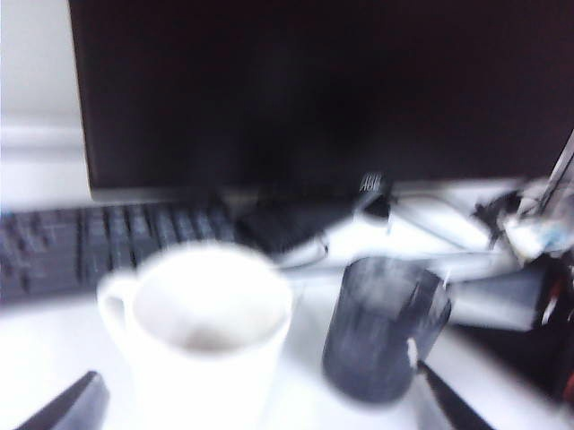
- To push the black cup at (x=409, y=300) away from the white cup at (x=198, y=320), which side of the black cup at (x=409, y=300) does my hand go on, left or right, from the camera's view?
- Left
- If this photo were printed on thin paper and viewed from the printed side, on which side would the keyboard at (x=60, y=251) be: left or right?
- Left
- If the arm on the image's right takes whichever of the two is further right, which does it take, the white cup at (x=198, y=320) or the black cup at (x=409, y=300)?
- The black cup
